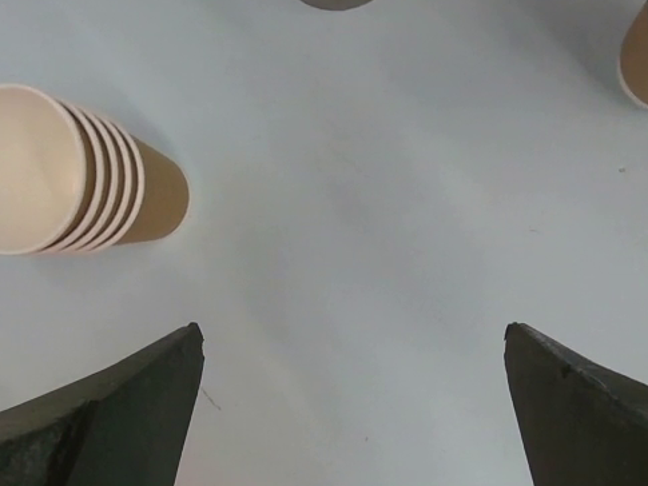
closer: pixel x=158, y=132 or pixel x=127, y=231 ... Pixel x=127, y=231
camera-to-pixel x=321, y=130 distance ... 15.2 in
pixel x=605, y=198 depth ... 13.4 in
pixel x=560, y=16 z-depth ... 13.8 in
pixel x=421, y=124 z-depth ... 14.5 in
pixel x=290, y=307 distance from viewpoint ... 15.2 in
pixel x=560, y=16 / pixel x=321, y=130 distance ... 7.1 in
